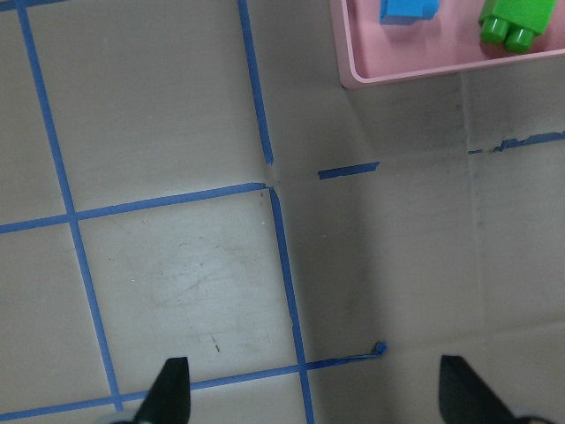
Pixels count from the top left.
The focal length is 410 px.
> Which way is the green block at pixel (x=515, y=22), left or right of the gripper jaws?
right
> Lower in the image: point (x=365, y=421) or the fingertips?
point (x=365, y=421)
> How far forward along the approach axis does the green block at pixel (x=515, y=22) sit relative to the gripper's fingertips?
30.5 cm
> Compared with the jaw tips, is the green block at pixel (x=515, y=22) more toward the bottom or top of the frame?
top
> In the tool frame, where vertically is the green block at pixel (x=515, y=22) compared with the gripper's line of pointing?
up by 22.9 cm
